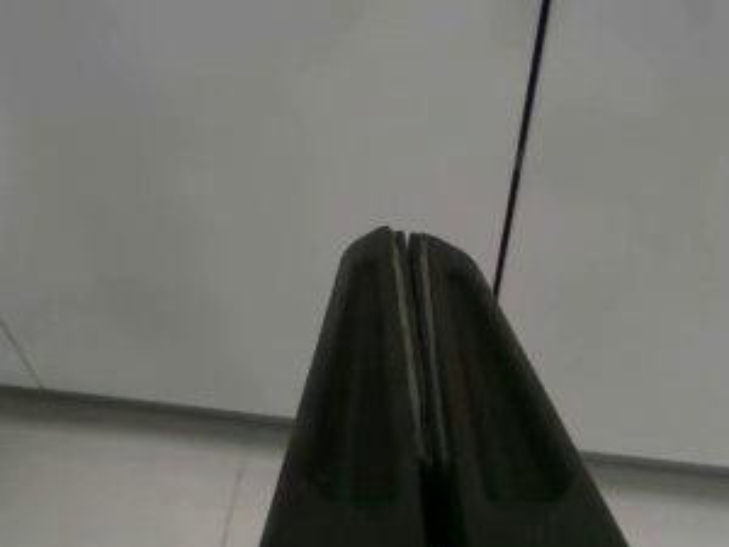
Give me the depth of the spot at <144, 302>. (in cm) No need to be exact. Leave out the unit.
63
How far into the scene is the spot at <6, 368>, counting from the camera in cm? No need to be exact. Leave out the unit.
72
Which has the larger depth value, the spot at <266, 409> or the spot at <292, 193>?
spot at <266, 409>
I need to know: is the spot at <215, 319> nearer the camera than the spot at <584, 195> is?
No
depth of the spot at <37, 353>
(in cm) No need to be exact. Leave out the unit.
70
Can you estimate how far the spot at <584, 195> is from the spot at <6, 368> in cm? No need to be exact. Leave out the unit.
53
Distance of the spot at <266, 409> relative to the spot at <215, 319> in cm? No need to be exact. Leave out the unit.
13
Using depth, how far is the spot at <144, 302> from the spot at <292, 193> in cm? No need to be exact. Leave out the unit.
18
